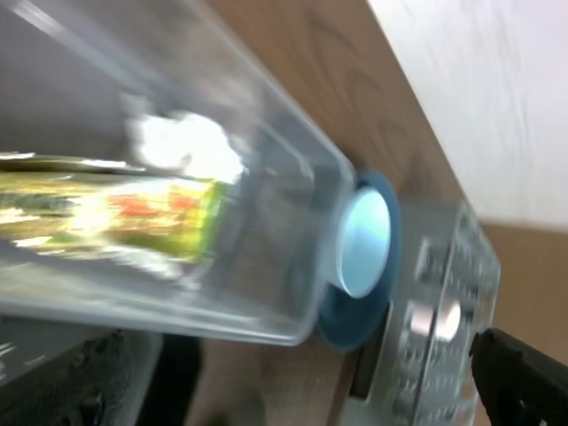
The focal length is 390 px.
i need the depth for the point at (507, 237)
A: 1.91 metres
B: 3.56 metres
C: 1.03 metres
C

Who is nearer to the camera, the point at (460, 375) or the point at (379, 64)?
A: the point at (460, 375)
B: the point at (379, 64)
B

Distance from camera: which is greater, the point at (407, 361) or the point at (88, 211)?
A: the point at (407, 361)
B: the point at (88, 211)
A

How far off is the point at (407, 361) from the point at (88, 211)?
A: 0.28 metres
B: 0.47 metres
B

